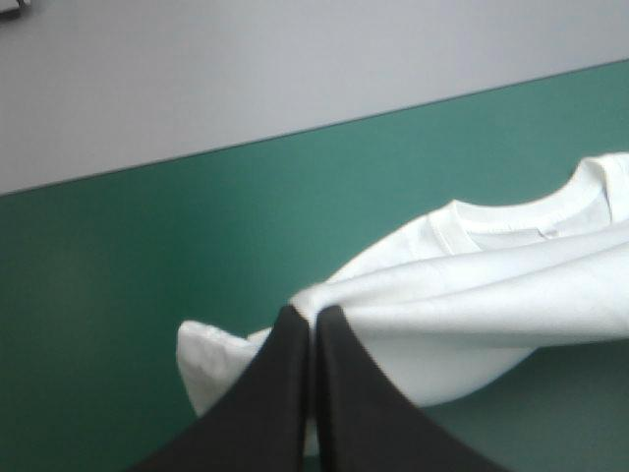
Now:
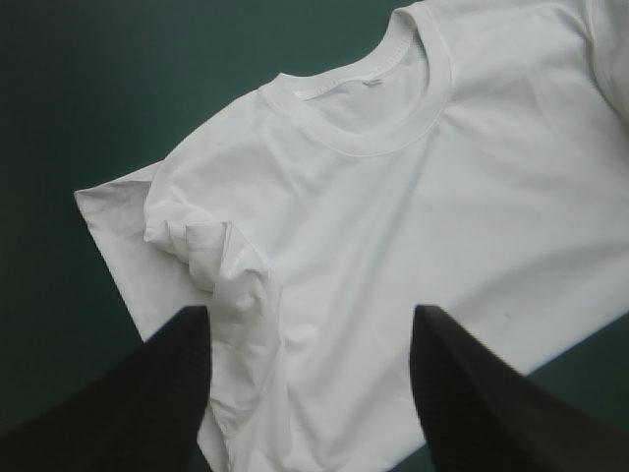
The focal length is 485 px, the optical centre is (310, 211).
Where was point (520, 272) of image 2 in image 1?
out of view
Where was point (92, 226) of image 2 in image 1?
out of view
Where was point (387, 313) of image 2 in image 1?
out of view
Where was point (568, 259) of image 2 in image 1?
out of view
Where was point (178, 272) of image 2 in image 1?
out of view
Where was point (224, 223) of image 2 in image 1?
out of view
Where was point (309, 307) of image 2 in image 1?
out of view
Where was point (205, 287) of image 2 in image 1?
out of view
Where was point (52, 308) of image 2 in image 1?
out of view
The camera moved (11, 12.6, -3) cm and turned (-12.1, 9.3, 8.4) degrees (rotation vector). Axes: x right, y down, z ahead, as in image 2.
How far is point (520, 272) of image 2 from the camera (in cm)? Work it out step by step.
Match in image 1: out of view, so can't triangulate
Estimated depth ≈ 40.6 cm
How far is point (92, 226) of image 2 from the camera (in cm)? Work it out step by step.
Match in image 1: out of view, so can't triangulate
Estimated depth ≈ 39.2 cm
